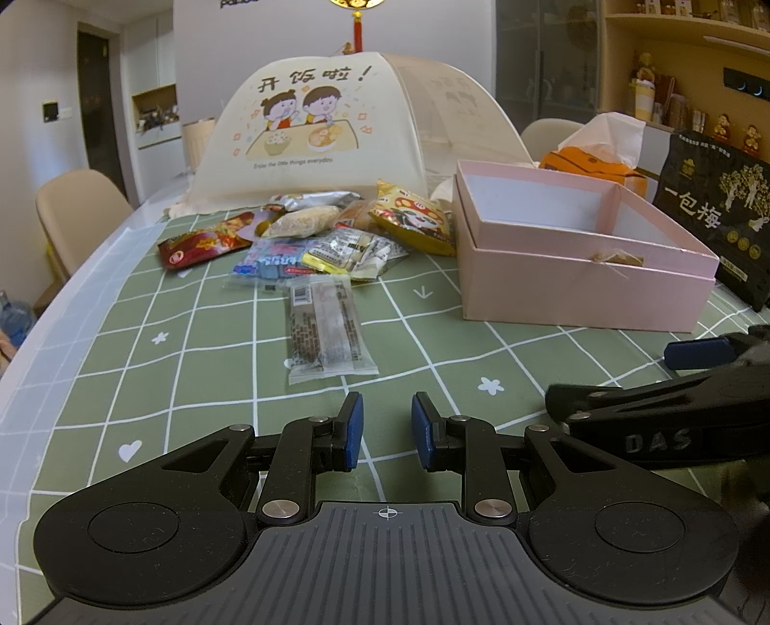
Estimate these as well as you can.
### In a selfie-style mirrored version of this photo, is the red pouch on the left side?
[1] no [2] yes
1

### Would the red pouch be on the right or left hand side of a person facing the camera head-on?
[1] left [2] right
2

